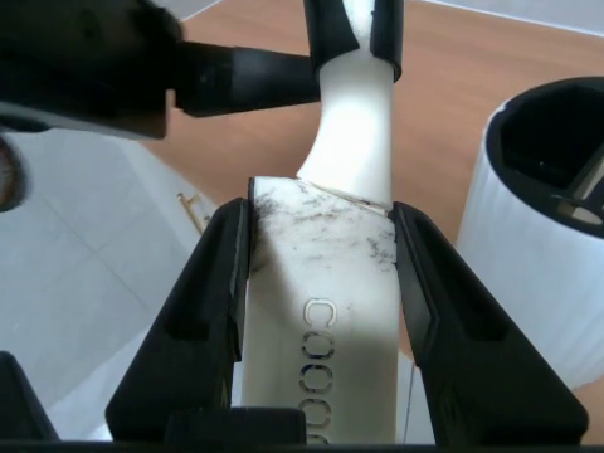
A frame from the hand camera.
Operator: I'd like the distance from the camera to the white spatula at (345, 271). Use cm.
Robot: ~11.8 cm
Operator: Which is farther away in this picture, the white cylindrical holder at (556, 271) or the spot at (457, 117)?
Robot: The spot at (457, 117)
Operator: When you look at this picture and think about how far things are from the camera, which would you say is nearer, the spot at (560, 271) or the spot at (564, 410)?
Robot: The spot at (564, 410)
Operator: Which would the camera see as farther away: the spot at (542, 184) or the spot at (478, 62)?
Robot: The spot at (478, 62)
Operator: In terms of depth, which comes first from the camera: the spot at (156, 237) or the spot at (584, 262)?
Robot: The spot at (584, 262)
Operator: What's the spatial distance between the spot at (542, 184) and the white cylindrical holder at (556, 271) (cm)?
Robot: ~5.0 cm
